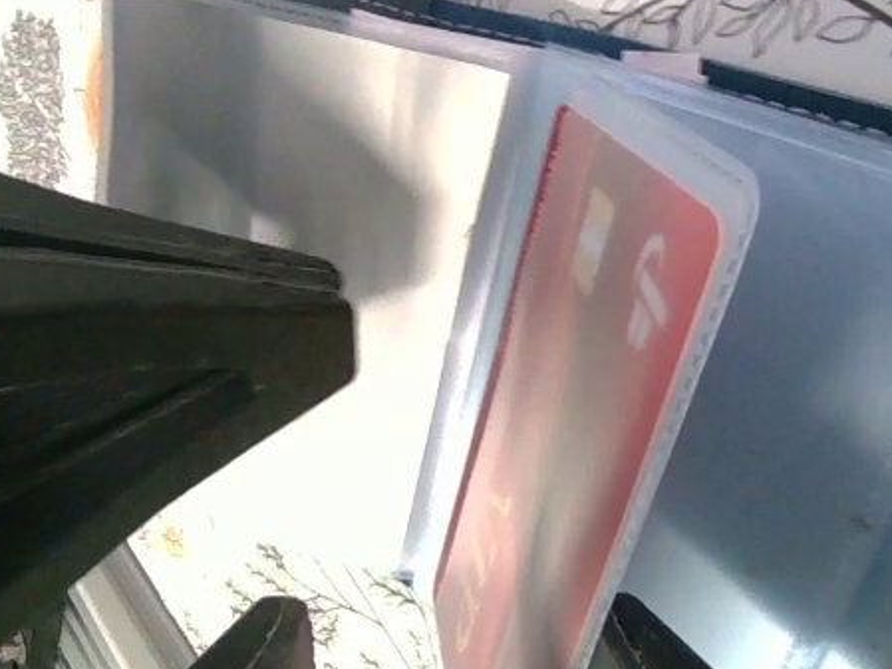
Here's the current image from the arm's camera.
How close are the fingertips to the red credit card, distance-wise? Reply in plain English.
Approximately 4.8 cm.

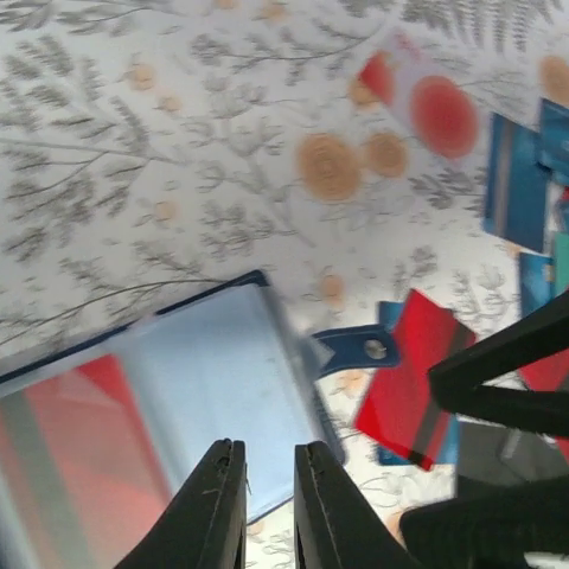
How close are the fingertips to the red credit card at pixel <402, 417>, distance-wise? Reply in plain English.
Approximately 19.3 cm.

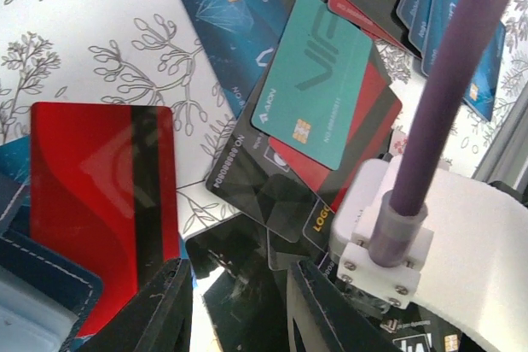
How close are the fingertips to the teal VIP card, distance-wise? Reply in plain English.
Approximately 11.9 cm.

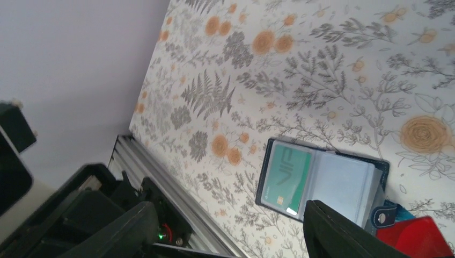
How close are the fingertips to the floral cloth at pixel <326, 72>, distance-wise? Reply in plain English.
Approximately 27.9 cm.

